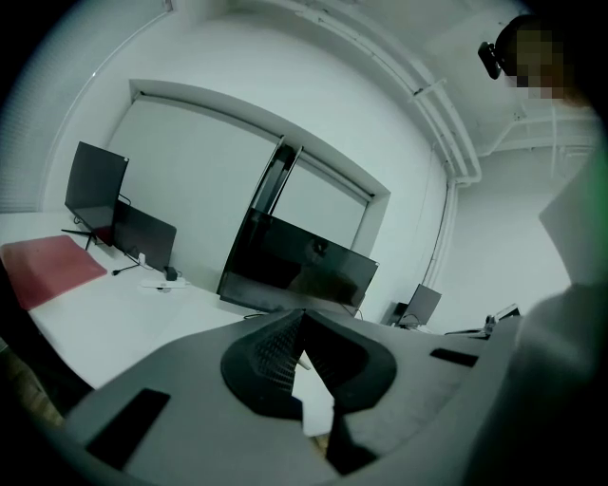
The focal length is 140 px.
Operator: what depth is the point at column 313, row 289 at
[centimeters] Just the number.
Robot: 57
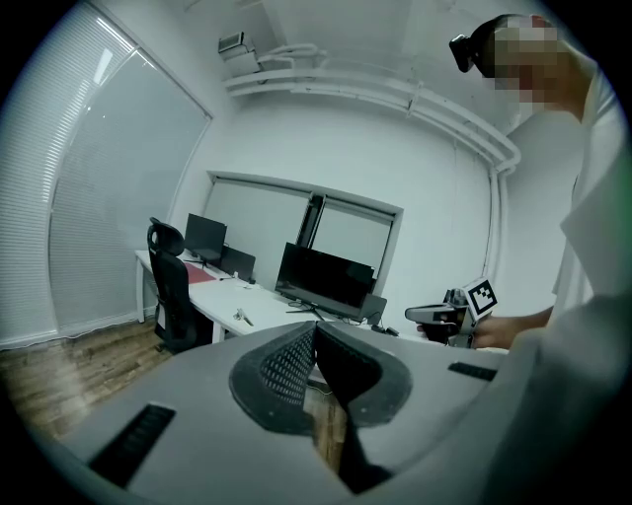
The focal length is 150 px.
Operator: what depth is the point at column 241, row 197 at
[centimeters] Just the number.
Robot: 153
